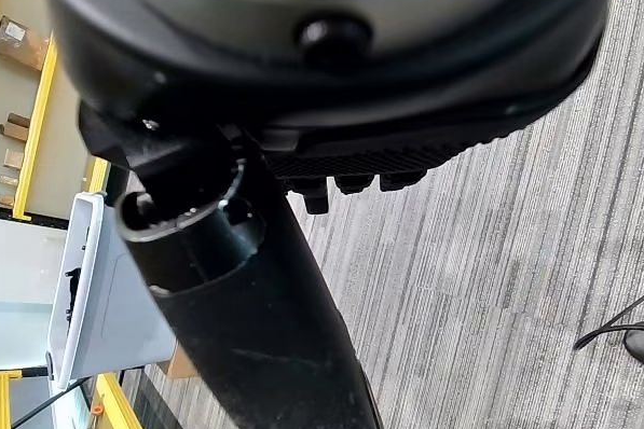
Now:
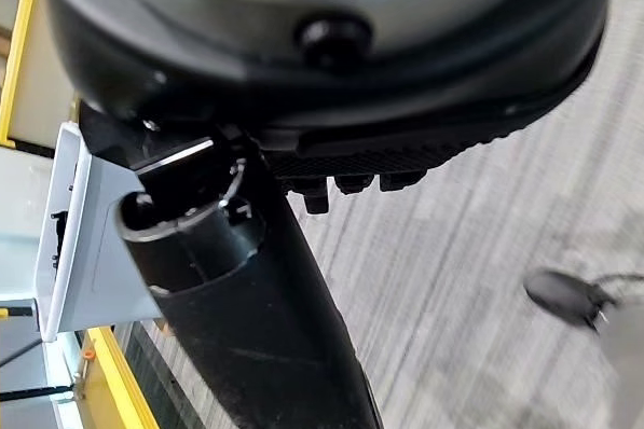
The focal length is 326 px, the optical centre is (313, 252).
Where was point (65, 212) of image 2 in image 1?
[78, 269]
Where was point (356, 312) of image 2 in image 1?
hidden
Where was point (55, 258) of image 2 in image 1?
[68, 311]
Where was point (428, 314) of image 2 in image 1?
[404, 325]
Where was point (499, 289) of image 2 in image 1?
[459, 294]
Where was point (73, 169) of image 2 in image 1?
[86, 232]
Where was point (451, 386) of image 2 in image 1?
[431, 390]
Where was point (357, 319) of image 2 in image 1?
hidden
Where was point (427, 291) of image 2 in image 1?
[400, 305]
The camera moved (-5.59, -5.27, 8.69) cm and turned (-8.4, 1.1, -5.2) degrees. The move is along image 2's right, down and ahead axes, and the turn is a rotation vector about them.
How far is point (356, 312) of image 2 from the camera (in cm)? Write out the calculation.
Match in image 1: hidden, so can't triangulate
Depth ≈ 77.2 cm
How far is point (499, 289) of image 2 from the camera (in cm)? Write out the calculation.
Match in image 1: (459, 294)
Lens distortion: small
Corrected for the turn = (459, 294) rotated by (8.4, -1.1, 5.2) degrees = (448, 258)
Shift in x = 448 - 499 = -51 px
Pixels from centre = 448 - 313 = 135 px
Depth = (focal length × move right - pixels from centre × move ahead) / shift = (326 × (-5.59) - 135 × 8.69) / (-51) = (-1822.34 - 1173.15) / (-51) = -2995.49 / (-51) = 58.7 cm
